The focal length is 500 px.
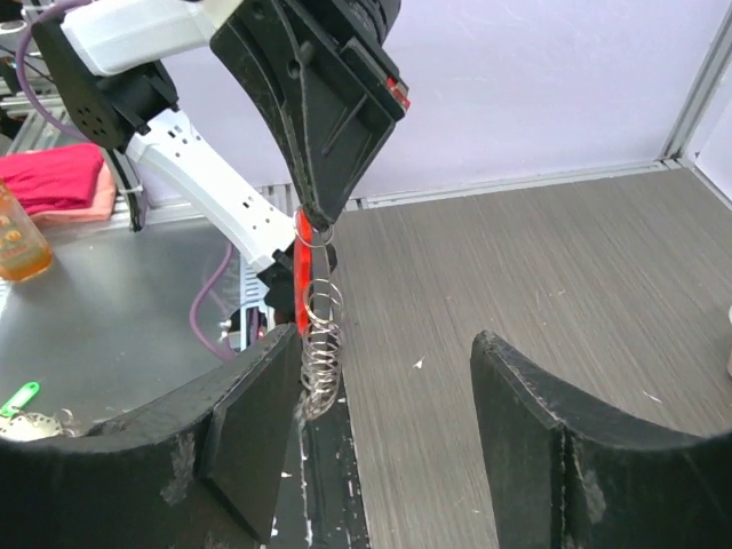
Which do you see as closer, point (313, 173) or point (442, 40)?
point (313, 173)

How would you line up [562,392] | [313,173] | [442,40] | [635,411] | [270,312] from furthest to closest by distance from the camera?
[442,40] > [270,312] > [635,411] > [313,173] > [562,392]

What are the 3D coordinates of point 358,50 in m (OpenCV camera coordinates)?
(-0.004, -0.122, 0.271)

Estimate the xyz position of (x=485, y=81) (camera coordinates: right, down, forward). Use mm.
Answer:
(200, -320, 814)

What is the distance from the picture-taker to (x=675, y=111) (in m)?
0.911

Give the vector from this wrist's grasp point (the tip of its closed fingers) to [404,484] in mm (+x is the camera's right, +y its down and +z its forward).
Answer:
(37, 211, 390)

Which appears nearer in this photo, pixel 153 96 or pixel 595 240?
pixel 153 96

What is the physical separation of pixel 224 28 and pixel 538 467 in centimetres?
26.5

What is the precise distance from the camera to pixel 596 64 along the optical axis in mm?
816

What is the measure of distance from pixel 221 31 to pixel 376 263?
521mm

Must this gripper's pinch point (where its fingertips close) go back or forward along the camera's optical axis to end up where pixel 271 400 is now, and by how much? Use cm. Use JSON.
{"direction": "back", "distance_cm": 3.0}

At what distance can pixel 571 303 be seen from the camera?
696mm

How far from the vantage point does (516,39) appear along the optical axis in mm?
767

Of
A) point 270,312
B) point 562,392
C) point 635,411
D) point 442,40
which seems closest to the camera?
point 562,392

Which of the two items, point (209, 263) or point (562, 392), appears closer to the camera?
point (562, 392)

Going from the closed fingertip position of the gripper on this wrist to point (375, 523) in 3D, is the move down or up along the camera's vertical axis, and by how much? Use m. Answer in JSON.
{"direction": "down", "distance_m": 0.241}

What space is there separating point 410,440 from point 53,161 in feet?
2.619

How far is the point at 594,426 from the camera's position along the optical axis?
73 mm

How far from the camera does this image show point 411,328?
67.9 centimetres

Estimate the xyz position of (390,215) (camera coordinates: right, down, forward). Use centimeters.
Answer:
(4.3, -10.0, 84.1)

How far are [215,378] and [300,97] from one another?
190 millimetres

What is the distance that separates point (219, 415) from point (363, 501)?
49.7cm

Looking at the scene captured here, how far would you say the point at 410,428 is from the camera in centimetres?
58.3

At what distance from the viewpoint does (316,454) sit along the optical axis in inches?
22.32

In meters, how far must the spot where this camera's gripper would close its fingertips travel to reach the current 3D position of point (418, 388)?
0.489

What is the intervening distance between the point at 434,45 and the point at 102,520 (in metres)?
0.809

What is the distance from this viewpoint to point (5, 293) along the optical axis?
756mm
